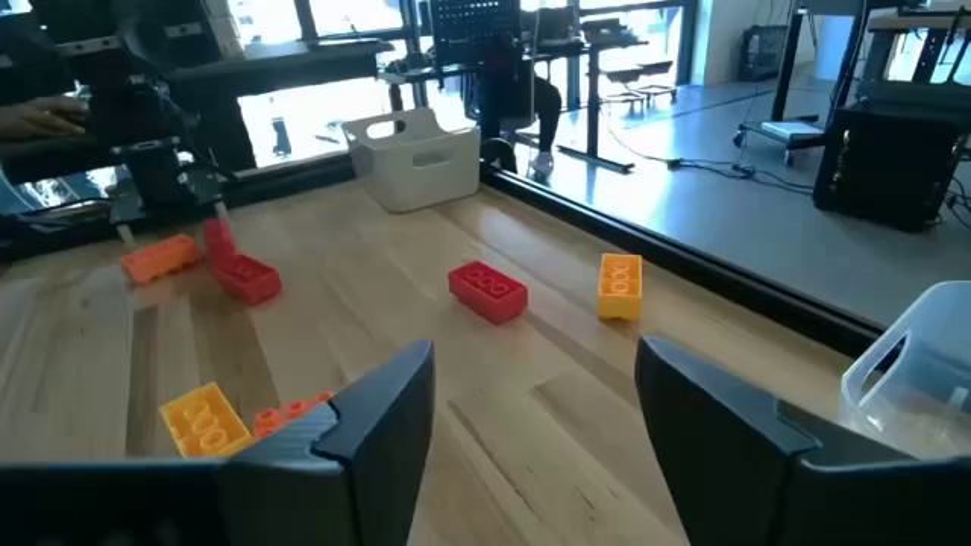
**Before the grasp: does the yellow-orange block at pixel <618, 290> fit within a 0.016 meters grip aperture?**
No

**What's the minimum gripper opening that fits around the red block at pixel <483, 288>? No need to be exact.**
About 4 centimeters, judging by the image.

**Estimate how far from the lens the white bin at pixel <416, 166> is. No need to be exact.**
Close to 57 centimeters.

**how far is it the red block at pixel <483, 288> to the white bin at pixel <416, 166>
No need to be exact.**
approx 25 centimeters

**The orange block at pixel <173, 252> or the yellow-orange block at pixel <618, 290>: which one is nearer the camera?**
It looks like the yellow-orange block is nearer.

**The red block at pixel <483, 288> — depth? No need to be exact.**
38 centimeters from the camera.

